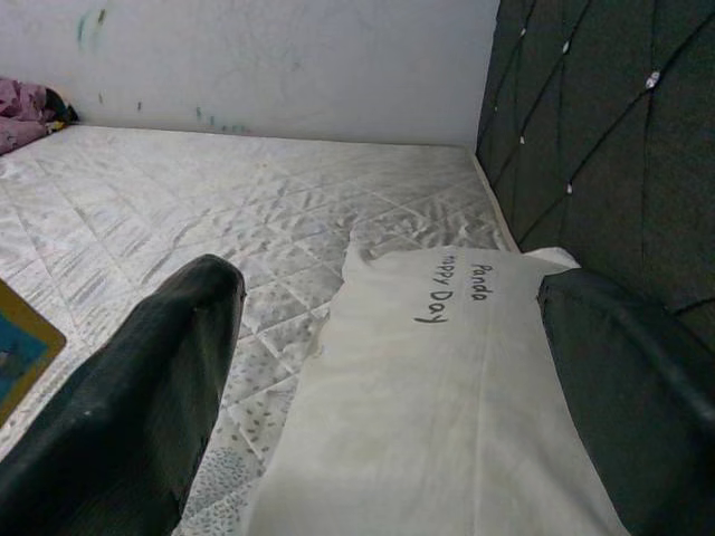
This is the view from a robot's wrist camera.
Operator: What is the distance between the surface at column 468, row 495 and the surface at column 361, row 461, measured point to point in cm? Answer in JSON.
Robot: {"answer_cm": 7.8}
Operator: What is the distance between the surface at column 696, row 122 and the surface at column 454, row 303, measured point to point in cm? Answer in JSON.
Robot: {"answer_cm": 26.7}
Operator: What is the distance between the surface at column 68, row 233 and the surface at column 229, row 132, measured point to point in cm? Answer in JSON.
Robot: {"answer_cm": 67.0}
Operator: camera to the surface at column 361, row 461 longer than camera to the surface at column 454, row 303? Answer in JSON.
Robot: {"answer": false}
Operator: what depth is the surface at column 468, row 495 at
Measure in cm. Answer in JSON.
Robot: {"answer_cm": 29.3}
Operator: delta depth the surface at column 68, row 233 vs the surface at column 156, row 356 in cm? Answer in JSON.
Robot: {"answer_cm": 80.7}
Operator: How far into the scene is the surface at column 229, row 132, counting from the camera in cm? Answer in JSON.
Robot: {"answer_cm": 141.9}
